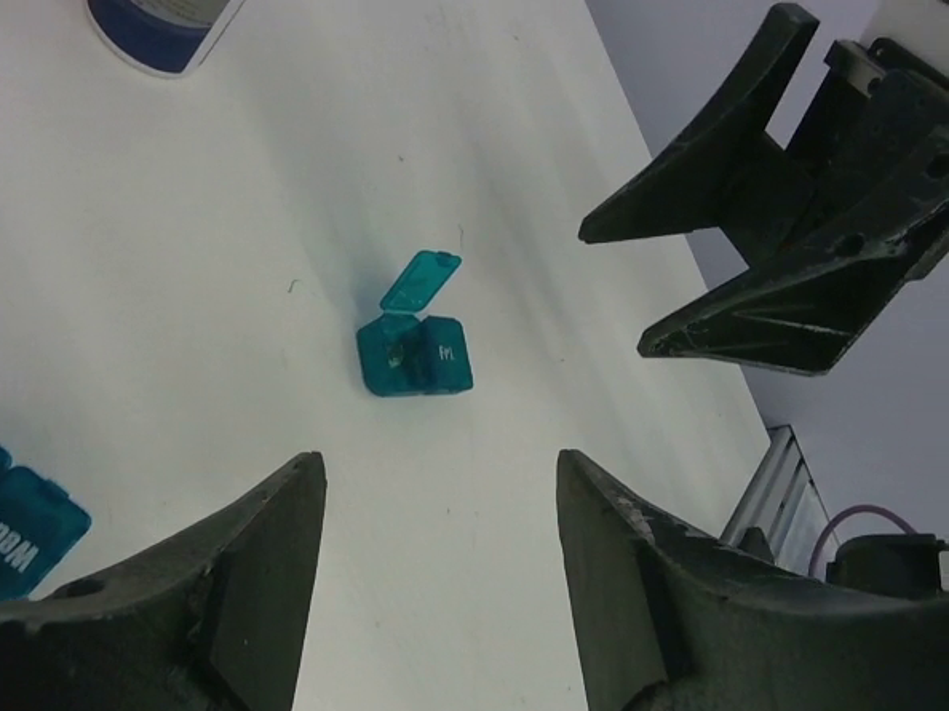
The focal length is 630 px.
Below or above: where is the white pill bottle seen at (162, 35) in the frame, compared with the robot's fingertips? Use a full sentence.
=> The white pill bottle seen at (162, 35) appears above the robot's fingertips in the frame.
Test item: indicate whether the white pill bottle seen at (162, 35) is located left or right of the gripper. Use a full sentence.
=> With respect to the fingers, the white pill bottle seen at (162, 35) is located on the left.
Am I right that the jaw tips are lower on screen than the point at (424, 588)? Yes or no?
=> No.
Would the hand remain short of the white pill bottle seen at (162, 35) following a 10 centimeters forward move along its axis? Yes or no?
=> yes
